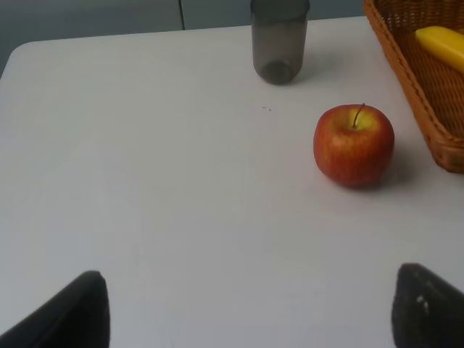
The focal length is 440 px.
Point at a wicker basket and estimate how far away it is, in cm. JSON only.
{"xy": [432, 85], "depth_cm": 53.2}
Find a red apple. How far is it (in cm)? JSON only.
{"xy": [353, 135], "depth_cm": 41.8}
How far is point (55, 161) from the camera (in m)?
0.486
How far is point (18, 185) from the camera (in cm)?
46.5
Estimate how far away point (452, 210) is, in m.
0.442
